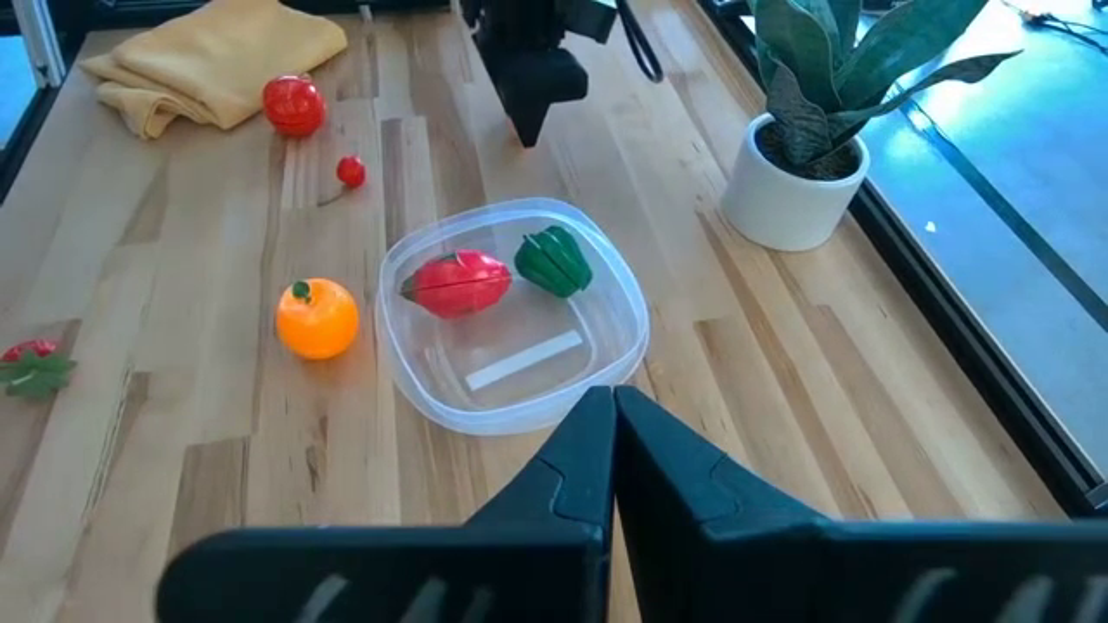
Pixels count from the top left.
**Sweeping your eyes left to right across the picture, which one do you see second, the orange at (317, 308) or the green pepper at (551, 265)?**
The green pepper.

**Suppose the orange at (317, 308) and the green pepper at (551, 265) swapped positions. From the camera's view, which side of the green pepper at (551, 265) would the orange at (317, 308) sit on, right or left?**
Right.

